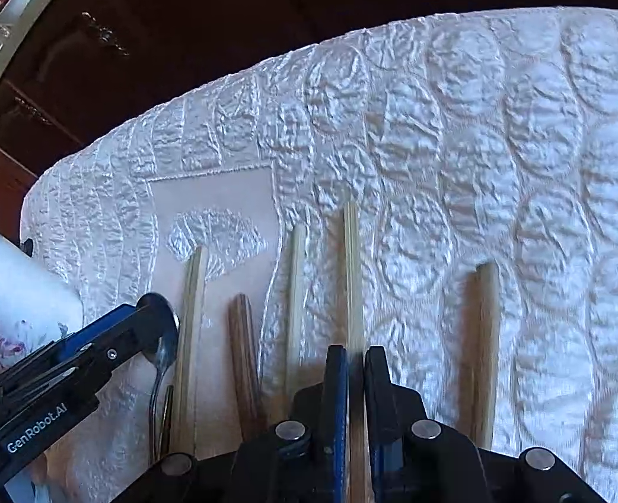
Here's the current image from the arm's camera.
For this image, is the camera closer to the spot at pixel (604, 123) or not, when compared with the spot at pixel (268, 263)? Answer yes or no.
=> Yes.
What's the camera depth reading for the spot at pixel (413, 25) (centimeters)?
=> 13.1
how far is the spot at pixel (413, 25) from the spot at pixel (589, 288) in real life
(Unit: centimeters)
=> 12.6
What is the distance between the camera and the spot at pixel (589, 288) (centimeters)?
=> 9.8
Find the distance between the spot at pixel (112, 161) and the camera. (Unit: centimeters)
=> 23.6
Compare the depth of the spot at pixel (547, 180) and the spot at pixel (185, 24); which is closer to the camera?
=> spot at pixel (547, 180)
